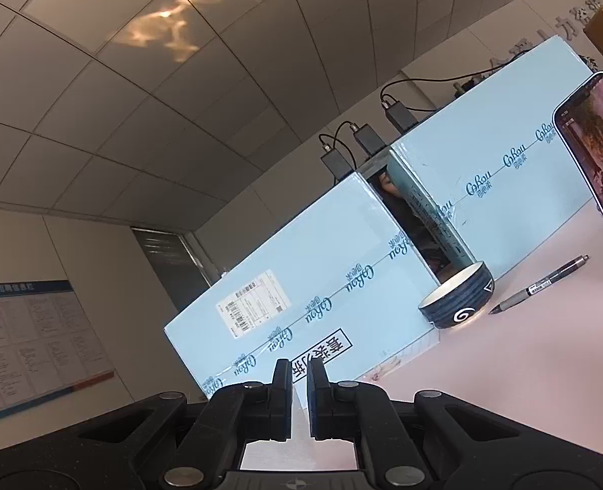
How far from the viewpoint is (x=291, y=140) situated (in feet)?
14.340

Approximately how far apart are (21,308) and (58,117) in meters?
1.191

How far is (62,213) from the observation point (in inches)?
104.78

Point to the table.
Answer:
[555, 369]

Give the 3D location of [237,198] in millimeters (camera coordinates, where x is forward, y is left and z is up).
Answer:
(4788, 825, 599)

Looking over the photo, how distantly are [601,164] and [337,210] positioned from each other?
0.434 meters

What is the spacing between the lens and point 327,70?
3453 millimetres

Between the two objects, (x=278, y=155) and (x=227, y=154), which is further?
(x=278, y=155)

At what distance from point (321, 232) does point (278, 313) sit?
15.8 centimetres

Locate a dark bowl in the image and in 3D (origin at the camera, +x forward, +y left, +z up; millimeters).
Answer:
(458, 296), at (442, -198, -62)

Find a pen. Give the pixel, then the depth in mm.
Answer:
(538, 286), 353 mm

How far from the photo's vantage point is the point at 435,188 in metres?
0.578

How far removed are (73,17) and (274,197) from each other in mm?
3432

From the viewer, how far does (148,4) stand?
5.392 feet

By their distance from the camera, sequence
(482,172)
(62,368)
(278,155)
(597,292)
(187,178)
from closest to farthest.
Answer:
(597,292) < (482,172) < (62,368) < (187,178) < (278,155)

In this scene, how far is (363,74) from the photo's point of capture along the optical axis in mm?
3939

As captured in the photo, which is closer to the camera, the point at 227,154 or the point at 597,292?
the point at 597,292

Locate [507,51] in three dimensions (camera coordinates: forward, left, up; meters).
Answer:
(3.931, -2.692, 2.610)

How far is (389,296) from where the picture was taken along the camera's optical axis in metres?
0.590

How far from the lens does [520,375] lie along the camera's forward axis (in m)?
0.230
